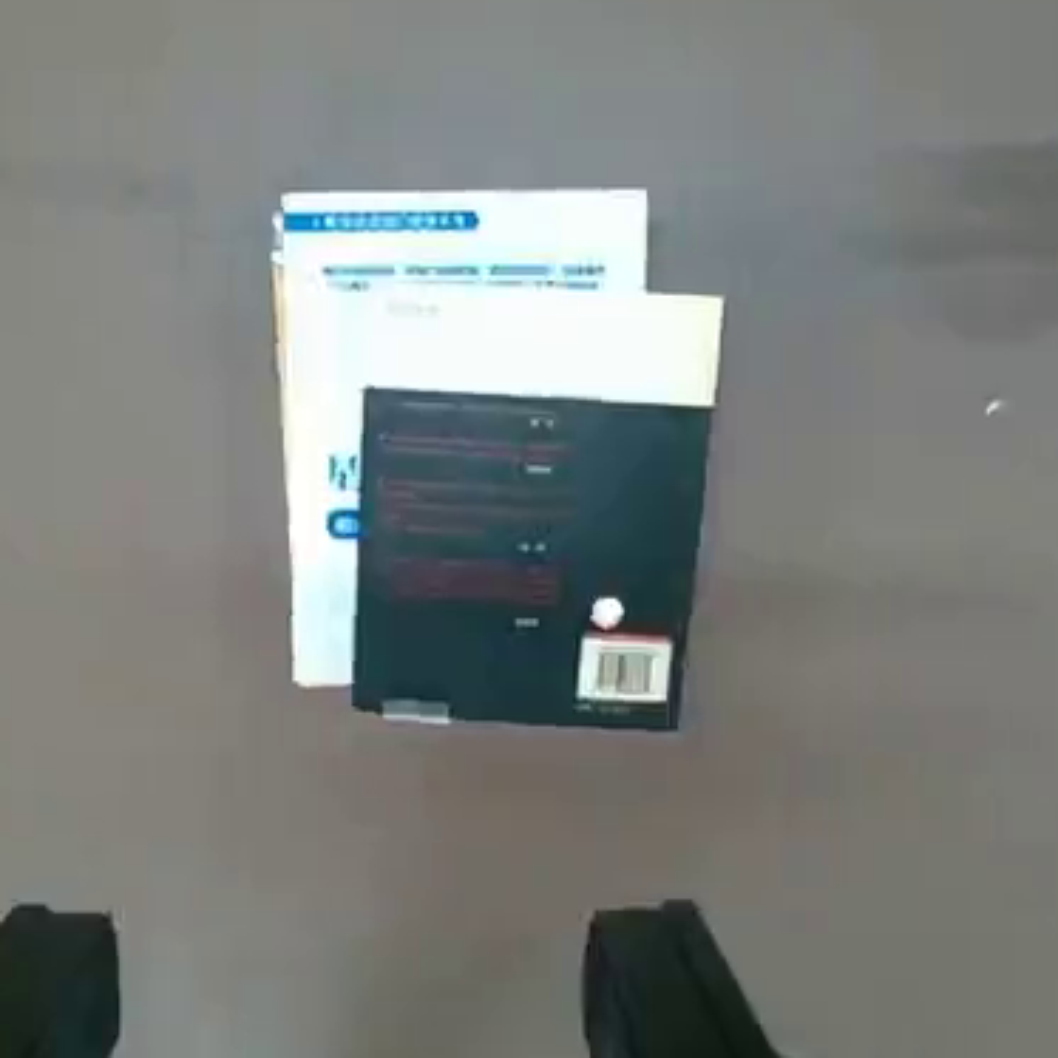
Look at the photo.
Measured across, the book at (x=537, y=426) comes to 6.2in.
